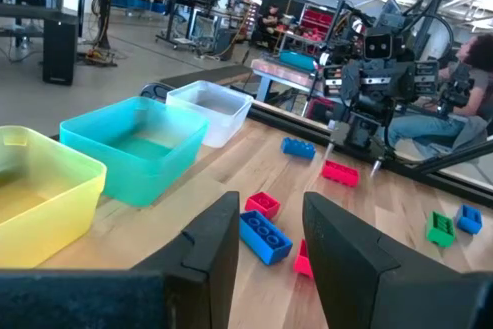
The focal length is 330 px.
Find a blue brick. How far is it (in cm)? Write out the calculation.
Position in the image: (263, 238)
Edge pixels: (251, 247), (273, 225)
Size in pixels = √((273 - 251)² + (247 - 225)²) = 31 px
Physical size ≈ 3.4 cm
Distance from the camera = focal length · physical size / size in pixels = 330 · 3.4 / 31 = 36.2 cm
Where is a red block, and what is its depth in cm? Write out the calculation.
Position in the image: (339, 173)
Edge pixels: (323, 167), (358, 180)
Size in pixels = √((358 - 323)² + (180 - 167)²) = 37 px
Physical size ≈ 6.5 cm
Distance from the camera = focal length · physical size / size in pixels = 330 · 6.5 / 37 = 58.0 cm
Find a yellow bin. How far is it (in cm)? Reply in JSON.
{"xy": [15, 185], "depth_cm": 33.4}
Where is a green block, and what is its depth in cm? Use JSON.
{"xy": [441, 234], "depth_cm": 46.7}
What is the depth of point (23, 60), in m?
3.44
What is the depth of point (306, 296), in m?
0.32
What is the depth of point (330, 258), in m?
0.08
